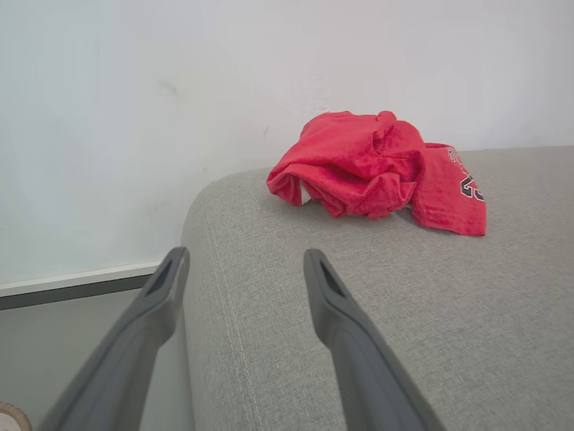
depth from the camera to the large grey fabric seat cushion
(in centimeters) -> 20.7 centimetres
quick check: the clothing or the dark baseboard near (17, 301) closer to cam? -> the clothing
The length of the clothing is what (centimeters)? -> 19.0 centimetres
